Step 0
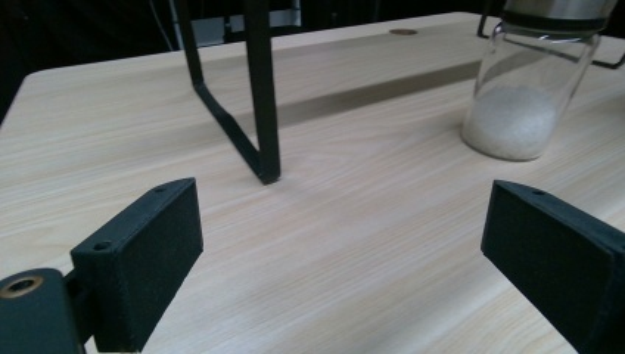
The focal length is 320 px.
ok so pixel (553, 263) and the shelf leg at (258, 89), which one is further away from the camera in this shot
The shelf leg at (258, 89) is further away.
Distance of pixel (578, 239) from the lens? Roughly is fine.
Pixel (578, 239) sits about 0.07 meters away.
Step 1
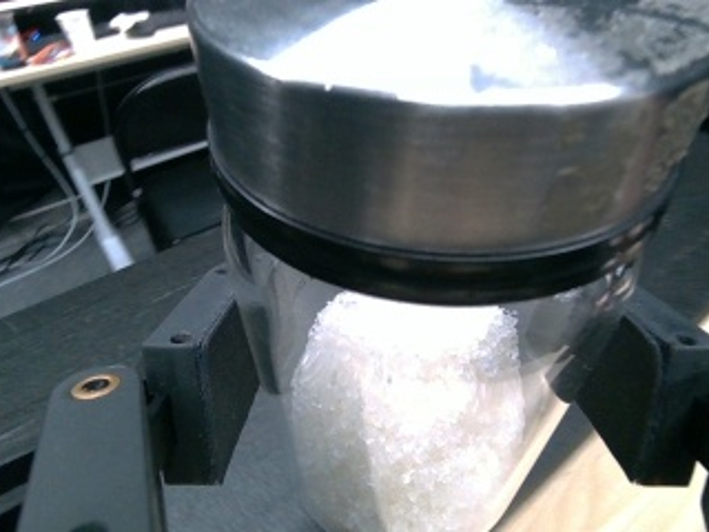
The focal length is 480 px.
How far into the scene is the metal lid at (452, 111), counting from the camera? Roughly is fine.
It's roughly 0.04 meters from the lens.
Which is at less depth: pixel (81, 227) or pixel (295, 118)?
The nearer one is pixel (295, 118).
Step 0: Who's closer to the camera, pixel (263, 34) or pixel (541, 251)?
The nearer one is pixel (541, 251).
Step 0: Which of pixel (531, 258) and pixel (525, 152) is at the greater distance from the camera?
Pixel (525, 152) is farther.
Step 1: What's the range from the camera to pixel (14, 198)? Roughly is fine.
1.91 meters from the camera.
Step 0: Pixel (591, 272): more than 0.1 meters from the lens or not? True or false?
False
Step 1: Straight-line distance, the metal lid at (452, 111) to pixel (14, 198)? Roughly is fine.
It comes to 2.31 meters.
